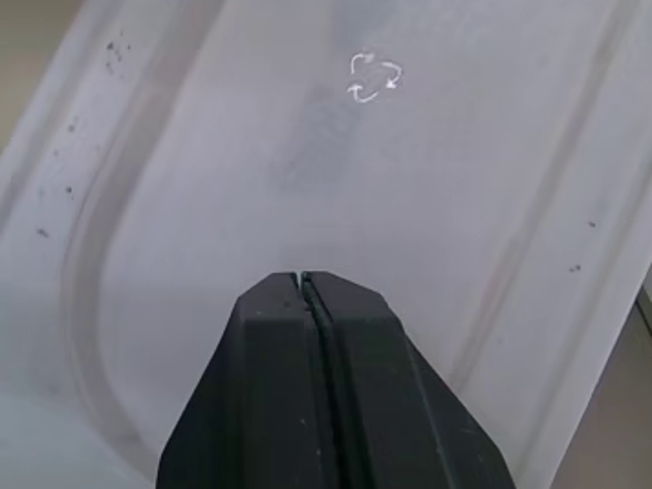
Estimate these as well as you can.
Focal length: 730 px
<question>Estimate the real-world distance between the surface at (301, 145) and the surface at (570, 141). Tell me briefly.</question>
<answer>Estimated: 4.1 cm.</answer>
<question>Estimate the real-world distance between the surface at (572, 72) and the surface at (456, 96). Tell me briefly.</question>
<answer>Estimated: 1.8 cm.</answer>
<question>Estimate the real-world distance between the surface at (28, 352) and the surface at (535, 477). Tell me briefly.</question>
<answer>Estimated: 7.3 cm.</answer>
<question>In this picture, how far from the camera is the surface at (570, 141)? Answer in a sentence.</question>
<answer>I'd estimate 11.6 cm.</answer>
